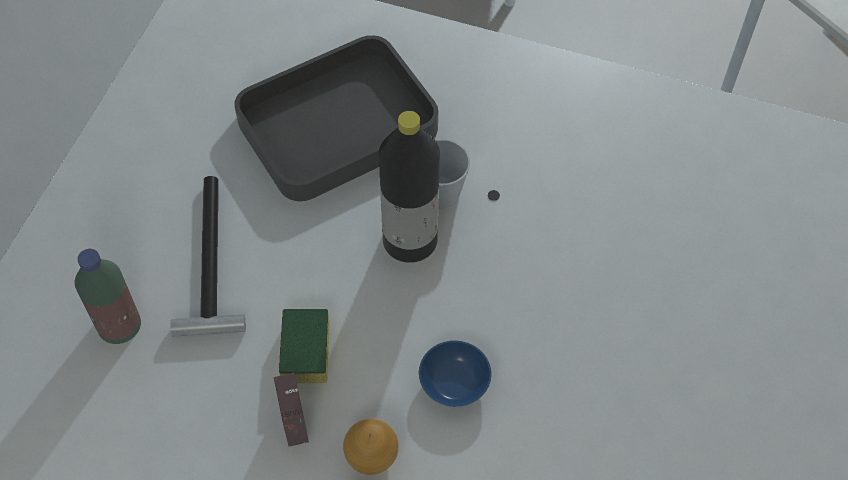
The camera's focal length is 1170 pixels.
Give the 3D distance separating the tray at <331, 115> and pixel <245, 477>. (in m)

~0.65 metres

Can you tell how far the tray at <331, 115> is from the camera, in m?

~2.00 metres

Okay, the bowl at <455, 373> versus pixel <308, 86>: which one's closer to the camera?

The bowl at <455, 373>

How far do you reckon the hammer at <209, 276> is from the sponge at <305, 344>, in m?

~0.20 metres

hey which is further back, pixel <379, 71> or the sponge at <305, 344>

Pixel <379, 71>

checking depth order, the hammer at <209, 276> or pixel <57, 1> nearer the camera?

The hammer at <209, 276>

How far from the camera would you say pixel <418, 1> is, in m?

~3.04 metres

